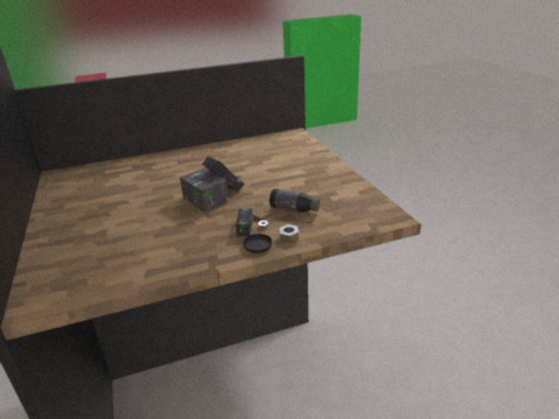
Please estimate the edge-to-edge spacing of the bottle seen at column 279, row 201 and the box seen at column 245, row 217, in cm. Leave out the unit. 5.4
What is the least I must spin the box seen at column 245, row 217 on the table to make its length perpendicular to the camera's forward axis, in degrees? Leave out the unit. 88
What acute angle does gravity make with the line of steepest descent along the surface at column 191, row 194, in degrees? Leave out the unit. 0
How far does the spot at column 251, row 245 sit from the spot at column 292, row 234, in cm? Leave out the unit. 8.8
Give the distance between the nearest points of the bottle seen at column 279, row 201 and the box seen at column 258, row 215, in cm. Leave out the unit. 2.0
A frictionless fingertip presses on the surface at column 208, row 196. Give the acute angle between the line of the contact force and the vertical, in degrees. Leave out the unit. 90
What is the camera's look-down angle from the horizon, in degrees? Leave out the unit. 30
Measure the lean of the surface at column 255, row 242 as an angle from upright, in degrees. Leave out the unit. 88
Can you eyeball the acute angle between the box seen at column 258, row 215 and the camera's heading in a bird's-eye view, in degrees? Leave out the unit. 45
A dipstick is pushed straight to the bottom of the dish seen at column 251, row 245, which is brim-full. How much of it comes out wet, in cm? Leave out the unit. 0.9
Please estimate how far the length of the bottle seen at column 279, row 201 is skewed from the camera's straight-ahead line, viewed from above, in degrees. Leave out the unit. 65
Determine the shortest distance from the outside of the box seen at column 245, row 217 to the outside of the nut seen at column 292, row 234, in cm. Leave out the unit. 6.5
